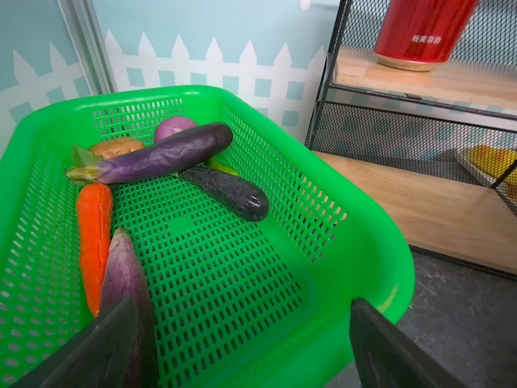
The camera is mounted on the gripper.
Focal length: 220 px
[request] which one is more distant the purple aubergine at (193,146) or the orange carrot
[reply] The purple aubergine.
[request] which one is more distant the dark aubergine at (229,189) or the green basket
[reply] The dark aubergine.
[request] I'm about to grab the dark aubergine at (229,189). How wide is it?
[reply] 3.7 cm.
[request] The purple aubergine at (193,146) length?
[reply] 18.3 cm.
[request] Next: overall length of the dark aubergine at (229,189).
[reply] 11.2 cm.
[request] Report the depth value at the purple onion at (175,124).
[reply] 32.0 cm.
